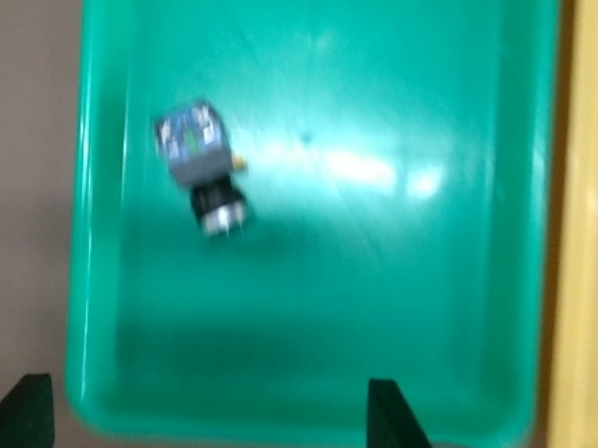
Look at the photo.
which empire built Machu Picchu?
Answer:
The Inca Empire
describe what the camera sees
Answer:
A blurry top-down view of a green tray holding one small grey and black device with a silver tip, with dark gripper fingers at the bottom edge and something yellow along the right.
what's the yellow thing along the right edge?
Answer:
It's a pale yellow strip that runs out of frame, possibly the edge of another container, but too little shows to be sure.
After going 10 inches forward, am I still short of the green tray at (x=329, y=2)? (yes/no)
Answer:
no
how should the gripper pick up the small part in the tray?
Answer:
Grip it gently by the blocky grey body and avoid squeezing the small protruding bit on its side.
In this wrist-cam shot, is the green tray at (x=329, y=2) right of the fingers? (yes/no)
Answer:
yes
